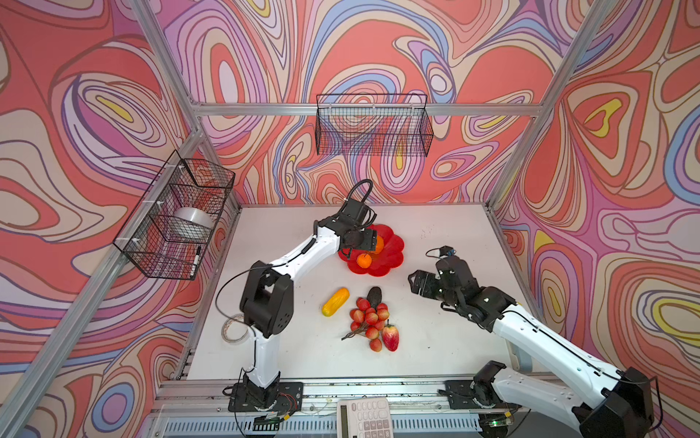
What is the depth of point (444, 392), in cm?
75.3
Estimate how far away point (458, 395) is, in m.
0.74
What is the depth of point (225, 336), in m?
0.84
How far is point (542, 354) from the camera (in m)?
0.47
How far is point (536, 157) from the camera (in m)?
1.00
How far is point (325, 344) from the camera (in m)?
0.85
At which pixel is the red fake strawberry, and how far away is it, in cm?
(390, 334), 82.0 cm
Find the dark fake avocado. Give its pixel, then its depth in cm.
(374, 296), 90.6 cm
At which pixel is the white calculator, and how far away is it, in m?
(354, 415), 0.697 m
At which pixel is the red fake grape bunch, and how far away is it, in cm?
(366, 320), 81.1 cm
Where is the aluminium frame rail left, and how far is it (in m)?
(140, 215), 0.687 m
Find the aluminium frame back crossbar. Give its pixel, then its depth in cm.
(196, 109), 90.7 cm
